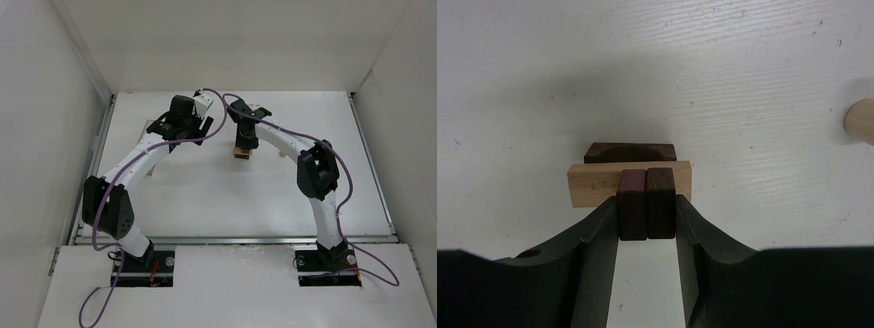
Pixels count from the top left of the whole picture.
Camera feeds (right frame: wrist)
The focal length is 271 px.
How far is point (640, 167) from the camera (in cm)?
16.2
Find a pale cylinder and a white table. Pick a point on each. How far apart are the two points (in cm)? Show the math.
Pale cylinder: pixel (860, 122), depth ~ 17.9 cm
White table: pixel (710, 68), depth ~ 18.0 cm
Offset in the image plane ~ 10.7 cm
Depth offset = 18.0 - 17.9 = 0.1 cm
Straight-line distance = sqrt(offset in the image plane**2 + depth offset**2) = sqrt(10.7**2 + 0.1**2) = 10.7 cm
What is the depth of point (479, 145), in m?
0.20
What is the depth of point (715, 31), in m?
0.17
